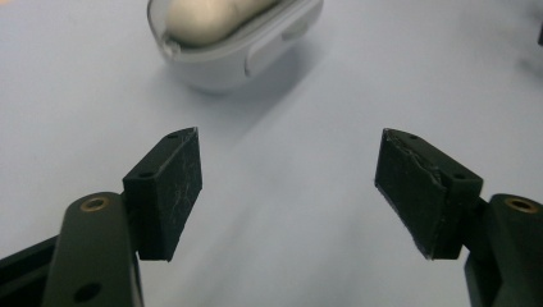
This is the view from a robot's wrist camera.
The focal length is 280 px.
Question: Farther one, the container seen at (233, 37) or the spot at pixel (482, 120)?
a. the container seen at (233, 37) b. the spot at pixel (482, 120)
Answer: b. the spot at pixel (482, 120)

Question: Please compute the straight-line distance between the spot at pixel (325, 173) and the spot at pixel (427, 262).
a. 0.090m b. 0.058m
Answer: a. 0.090m

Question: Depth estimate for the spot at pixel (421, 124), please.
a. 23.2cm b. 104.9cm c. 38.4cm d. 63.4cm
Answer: a. 23.2cm

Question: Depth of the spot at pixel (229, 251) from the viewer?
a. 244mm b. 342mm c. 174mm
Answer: c. 174mm

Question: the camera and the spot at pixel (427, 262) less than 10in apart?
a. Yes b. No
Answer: a. Yes

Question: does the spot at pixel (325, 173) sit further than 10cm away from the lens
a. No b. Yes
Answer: b. Yes

